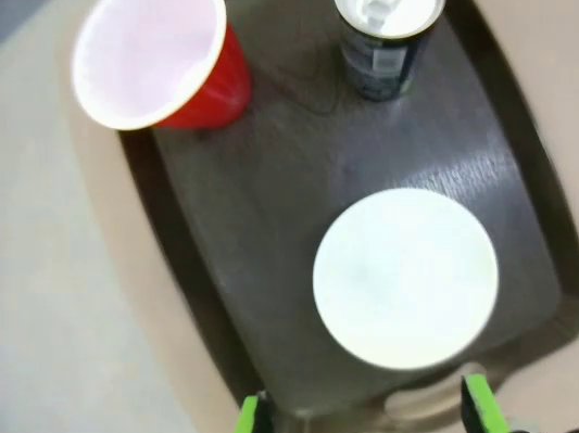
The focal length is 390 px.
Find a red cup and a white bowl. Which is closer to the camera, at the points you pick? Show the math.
Red cup: at (158, 56), depth: about 21.0 cm
White bowl: at (404, 277), depth: about 23.7 cm
Depths: 21.0 < 23.7
Answer: red cup
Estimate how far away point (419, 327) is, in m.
0.238
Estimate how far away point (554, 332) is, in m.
0.279
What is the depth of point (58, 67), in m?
0.282
